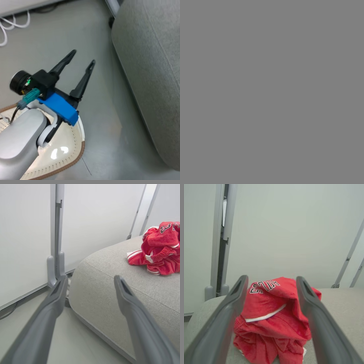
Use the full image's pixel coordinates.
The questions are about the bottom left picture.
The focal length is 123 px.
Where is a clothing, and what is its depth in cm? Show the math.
Pixel: (162, 251)
Endpoints: (151, 273), (173, 221)
Size in pixels = sqrt((173 - 151)^2 + (273 - 221)^2) = 56 px
True size ≈ 15.2 cm
Distance from the camera = focal length * true size / size in pixels = 123 * 15.2 / 56 = 33.4 cm
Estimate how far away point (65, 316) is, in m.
0.617
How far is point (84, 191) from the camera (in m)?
0.638
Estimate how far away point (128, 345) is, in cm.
37.5
